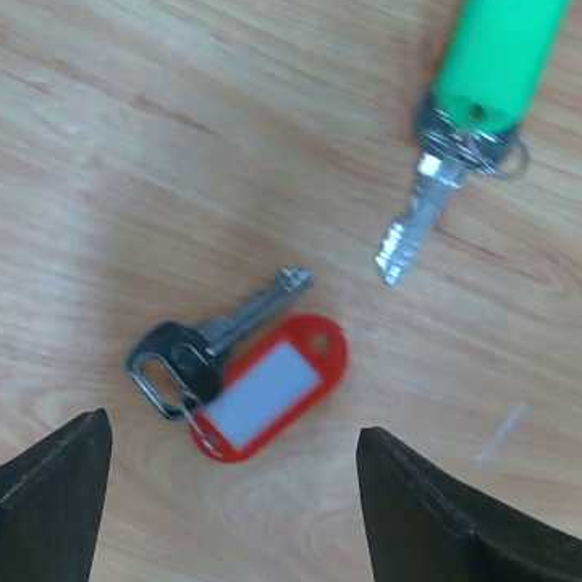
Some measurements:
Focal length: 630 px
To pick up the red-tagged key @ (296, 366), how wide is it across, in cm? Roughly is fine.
approx. 2 centimetres

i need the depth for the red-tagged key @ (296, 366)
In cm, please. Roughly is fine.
approx. 17 centimetres

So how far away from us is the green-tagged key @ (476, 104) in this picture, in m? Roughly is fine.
approx. 0.15 metres

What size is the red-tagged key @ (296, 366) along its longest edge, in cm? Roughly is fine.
approx. 5 centimetres

